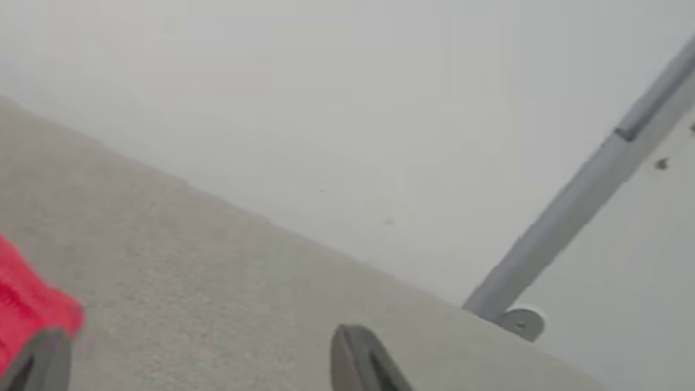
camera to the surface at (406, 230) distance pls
The surface at (406, 230) sits about 609mm away.
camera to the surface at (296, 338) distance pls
The surface at (296, 338) sits about 341mm away.
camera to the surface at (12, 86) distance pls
The surface at (12, 86) sits about 543mm away.
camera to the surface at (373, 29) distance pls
The surface at (373, 29) sits about 517mm away.
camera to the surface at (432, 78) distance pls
The surface at (432, 78) sits about 537mm away.
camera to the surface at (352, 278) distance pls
The surface at (352, 278) sits about 412mm away.
